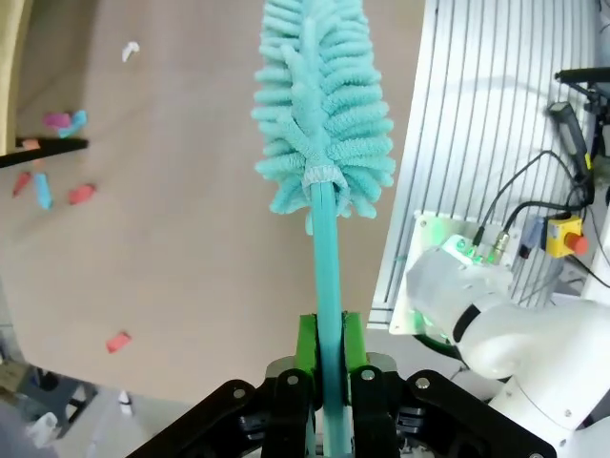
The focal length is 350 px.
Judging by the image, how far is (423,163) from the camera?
0.552m

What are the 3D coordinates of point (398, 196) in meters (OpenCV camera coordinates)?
(0.152, -0.065, 0.564)

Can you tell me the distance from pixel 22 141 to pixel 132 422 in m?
1.853

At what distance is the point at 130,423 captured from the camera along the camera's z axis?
1615 mm

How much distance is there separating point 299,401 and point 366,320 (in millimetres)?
399

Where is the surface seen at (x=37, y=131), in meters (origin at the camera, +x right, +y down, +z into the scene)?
(-0.365, -0.140, 0.349)

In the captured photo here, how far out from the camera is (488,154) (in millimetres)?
553

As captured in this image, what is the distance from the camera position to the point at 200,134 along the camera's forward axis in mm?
377

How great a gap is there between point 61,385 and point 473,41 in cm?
198.2

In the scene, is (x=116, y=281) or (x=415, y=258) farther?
(x=415, y=258)

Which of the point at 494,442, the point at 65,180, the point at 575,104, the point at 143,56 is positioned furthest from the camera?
the point at 575,104

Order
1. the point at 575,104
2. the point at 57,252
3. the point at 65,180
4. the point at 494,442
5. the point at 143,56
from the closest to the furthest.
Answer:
the point at 494,442
the point at 143,56
the point at 65,180
the point at 57,252
the point at 575,104

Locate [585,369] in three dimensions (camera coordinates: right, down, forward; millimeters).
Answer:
(270, 131, 239)

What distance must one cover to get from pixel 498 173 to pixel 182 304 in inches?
22.63

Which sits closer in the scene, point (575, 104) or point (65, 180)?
point (65, 180)

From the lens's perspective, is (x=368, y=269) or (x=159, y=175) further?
(x=368, y=269)

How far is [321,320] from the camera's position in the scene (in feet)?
0.428

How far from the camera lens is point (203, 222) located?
0.410m

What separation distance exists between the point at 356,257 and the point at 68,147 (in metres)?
0.387

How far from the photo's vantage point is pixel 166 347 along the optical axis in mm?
463

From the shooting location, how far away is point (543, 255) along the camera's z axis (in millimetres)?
623

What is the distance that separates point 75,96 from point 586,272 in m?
0.939

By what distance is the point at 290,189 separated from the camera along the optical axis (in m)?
0.145
